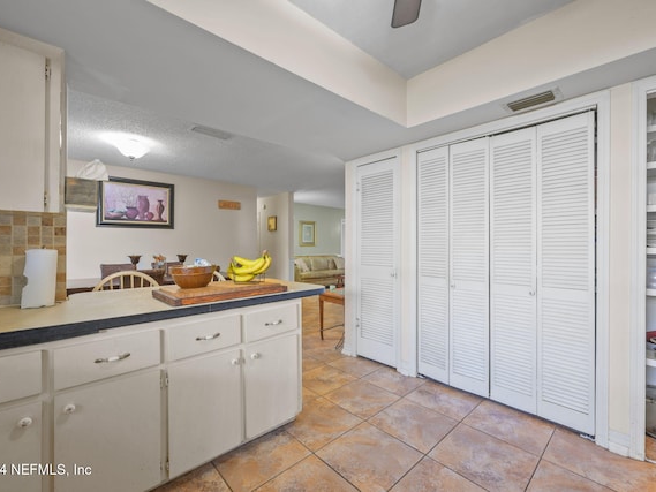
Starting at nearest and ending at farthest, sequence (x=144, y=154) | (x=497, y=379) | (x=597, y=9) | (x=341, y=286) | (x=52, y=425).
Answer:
(x=52, y=425) → (x=597, y=9) → (x=497, y=379) → (x=144, y=154) → (x=341, y=286)

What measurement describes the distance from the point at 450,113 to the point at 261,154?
8.52 ft

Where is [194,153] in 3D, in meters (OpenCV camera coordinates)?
(-1.74, -1.21, 3.92)

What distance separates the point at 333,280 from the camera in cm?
839

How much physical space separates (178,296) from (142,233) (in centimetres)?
397

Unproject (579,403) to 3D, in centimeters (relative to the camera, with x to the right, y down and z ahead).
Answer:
(154, 96, 178)

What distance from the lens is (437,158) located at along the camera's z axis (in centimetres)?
247

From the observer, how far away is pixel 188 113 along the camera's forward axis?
6.73 feet

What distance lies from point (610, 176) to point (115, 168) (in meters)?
5.58

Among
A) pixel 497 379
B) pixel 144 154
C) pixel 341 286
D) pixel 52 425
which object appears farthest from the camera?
pixel 341 286

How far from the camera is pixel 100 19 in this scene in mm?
1199

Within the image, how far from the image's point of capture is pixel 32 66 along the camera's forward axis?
1.33m

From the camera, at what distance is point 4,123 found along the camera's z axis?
4.16 ft

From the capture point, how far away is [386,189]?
283 cm

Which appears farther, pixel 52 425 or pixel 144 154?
pixel 144 154

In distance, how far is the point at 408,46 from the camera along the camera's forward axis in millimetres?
1895

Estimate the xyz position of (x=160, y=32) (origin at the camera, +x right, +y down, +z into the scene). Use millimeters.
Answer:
(-706, -904, 1273)

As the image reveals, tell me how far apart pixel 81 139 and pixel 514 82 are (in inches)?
166

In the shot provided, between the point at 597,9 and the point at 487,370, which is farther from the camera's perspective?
the point at 487,370

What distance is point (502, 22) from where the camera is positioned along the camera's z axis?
1.68m

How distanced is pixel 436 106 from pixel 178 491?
2.70m

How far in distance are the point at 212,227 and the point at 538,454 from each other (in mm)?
5327

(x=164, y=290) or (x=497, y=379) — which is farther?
(x=497, y=379)
